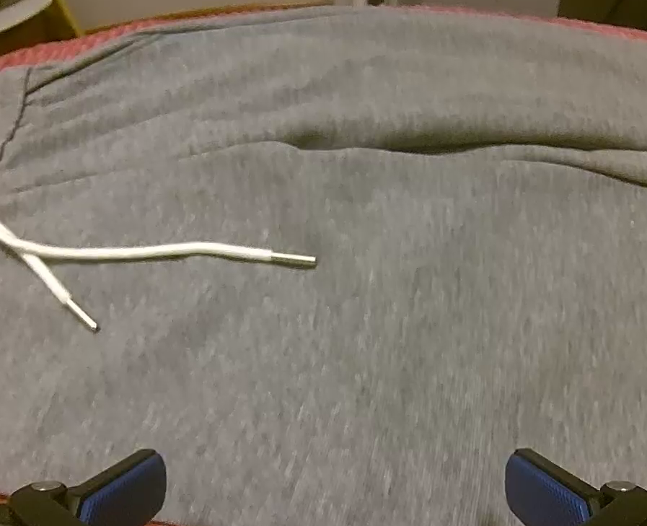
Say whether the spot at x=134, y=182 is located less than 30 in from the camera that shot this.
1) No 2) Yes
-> 2
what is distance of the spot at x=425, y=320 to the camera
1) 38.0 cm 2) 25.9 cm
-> 2
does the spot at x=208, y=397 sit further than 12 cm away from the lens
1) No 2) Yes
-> 2
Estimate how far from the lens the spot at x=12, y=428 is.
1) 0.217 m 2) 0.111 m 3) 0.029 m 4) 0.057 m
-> 1
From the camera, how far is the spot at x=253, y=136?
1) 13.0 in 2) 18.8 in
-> 1
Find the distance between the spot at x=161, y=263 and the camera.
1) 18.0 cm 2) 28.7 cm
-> 2
